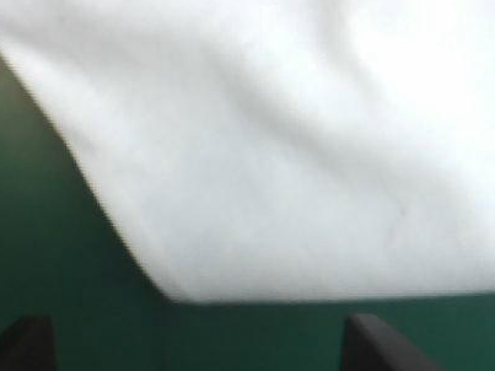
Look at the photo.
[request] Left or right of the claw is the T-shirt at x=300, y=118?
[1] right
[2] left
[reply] [1] right
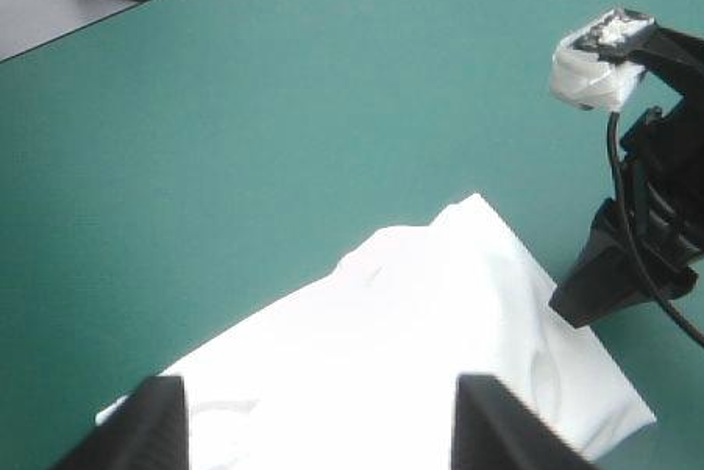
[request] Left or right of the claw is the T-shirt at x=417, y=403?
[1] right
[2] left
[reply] [1] right
